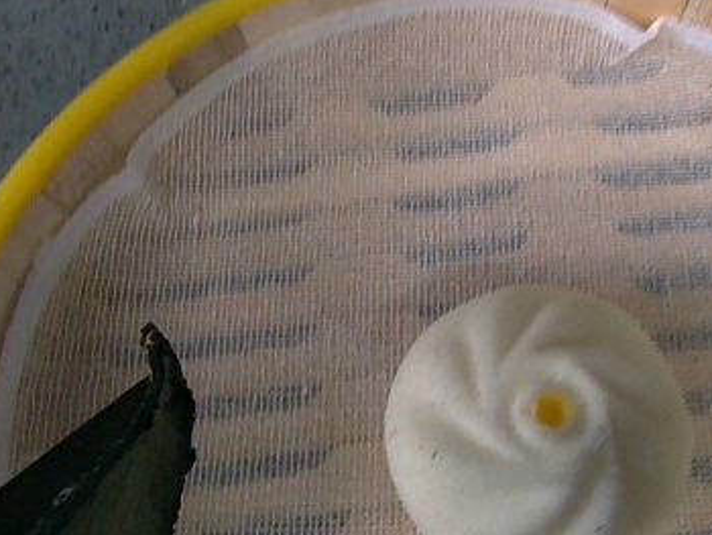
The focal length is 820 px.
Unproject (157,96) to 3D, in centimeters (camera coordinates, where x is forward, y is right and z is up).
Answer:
(17.2, -4.1, 3.6)

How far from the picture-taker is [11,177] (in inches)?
6.22

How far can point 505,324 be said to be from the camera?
0.14 metres

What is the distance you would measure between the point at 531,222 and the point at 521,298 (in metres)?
0.04

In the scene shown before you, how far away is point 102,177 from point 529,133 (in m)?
0.10

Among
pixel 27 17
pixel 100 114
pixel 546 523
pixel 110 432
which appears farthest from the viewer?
pixel 27 17

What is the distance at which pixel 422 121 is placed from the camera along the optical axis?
0.19m

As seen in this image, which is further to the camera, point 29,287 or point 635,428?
point 29,287

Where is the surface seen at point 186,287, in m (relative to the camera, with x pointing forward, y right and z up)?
(0.183, -0.037, -0.004)

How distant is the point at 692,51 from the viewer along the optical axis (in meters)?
0.17

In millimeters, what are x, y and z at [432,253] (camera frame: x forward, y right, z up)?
(181, 17, 3)

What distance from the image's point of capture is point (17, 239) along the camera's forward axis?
0.527ft

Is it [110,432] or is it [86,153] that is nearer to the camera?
[110,432]

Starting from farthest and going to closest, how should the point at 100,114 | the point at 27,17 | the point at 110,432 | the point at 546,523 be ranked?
the point at 27,17 > the point at 100,114 > the point at 546,523 > the point at 110,432

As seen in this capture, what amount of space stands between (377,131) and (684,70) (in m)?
0.07

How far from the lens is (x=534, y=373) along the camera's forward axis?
135 millimetres

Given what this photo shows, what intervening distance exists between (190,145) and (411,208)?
5.1cm

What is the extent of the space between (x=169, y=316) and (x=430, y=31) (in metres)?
0.09

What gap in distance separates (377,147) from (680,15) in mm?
74

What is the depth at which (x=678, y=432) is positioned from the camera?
140mm

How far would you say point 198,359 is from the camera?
0.585 ft

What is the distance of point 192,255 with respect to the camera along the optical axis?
185 millimetres

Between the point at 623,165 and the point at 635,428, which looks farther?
the point at 623,165
